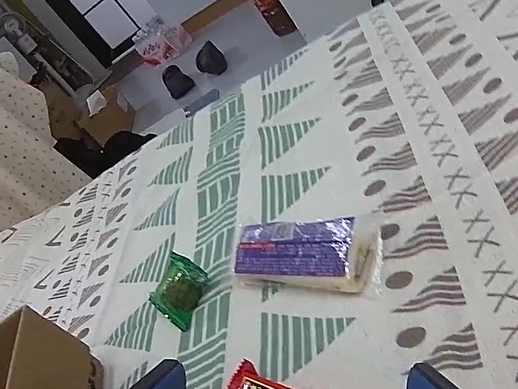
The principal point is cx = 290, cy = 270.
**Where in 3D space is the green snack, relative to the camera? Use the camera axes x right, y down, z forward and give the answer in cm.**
(-9.6, 4.4, 42.0)

